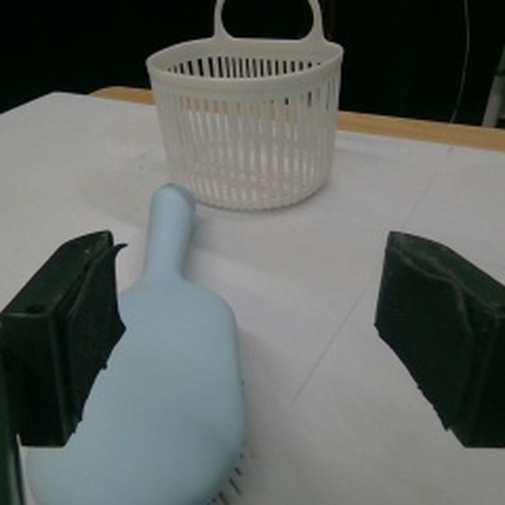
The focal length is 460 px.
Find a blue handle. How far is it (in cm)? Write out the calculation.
Pixel: (171, 226)
Edge pixels: (150, 230), (190, 234)
Apparent size = sqrt((190 - 150)^2 + (234 - 230)^2) = 40 px
Actual size: about 2.3 cm
Depth = focal length * actual size / apparent size = 460 * 2.3 / 40 = 26.4 cm
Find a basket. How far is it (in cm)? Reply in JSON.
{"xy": [245, 89], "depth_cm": 25.9}
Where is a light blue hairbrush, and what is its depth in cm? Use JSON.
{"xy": [177, 436], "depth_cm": 14.3}
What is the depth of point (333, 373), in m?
0.205
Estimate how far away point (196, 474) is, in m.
0.136
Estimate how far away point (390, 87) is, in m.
1.562
